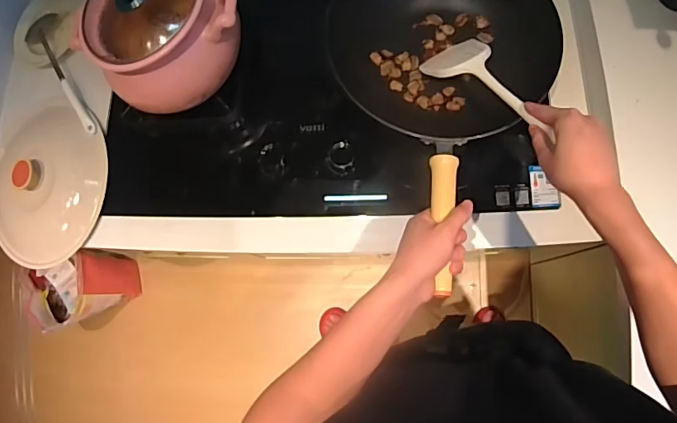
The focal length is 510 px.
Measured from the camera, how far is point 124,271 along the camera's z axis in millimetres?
1518

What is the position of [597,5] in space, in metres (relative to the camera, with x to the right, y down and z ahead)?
(0.411, -0.327, 0.695)

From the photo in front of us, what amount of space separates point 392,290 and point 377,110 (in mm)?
296

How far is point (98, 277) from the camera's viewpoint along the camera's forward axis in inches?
55.87

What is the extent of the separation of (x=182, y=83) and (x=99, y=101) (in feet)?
0.83

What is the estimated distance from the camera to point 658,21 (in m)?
0.68

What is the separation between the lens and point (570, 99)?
2.499ft

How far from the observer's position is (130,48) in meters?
0.62

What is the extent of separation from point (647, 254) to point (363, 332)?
0.934 feet

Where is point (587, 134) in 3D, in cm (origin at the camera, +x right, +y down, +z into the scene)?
(23.8, -7.1, 44.6)

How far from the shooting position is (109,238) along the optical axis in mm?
828

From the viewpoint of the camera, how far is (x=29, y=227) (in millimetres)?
825

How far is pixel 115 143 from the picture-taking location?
2.718ft

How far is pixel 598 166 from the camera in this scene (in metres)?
0.44

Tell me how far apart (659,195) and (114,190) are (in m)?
0.88

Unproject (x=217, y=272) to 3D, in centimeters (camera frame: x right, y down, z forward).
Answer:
(-39.0, 19.7, 160.4)
